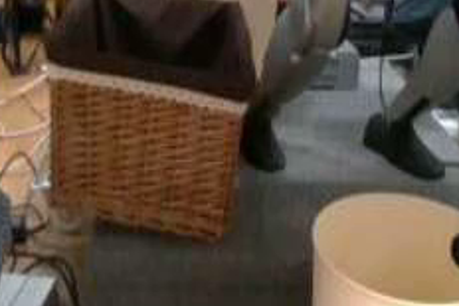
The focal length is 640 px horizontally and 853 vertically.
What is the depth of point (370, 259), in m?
0.86
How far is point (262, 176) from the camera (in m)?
1.27
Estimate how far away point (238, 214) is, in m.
1.15
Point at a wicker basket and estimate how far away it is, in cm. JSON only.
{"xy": [141, 151], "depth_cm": 101.5}
